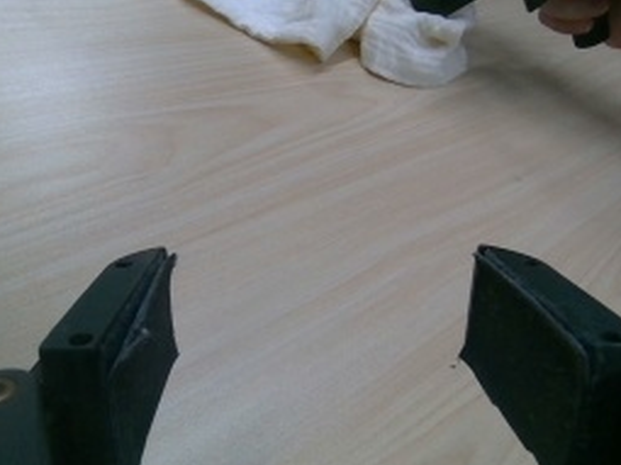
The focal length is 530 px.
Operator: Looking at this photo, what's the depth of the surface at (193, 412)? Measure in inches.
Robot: It's about 6.4 inches away.
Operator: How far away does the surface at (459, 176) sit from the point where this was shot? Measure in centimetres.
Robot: It's 29.9 centimetres away.
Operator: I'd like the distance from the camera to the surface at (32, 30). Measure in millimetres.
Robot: 262 millimetres from the camera.
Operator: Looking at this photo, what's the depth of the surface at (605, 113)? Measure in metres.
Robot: The camera is 0.427 metres from the surface at (605, 113).
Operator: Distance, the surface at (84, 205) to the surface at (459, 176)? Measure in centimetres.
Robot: 19.7 centimetres
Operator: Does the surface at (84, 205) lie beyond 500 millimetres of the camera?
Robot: no
